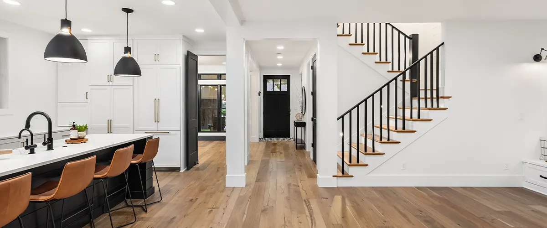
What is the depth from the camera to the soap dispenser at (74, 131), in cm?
295.9
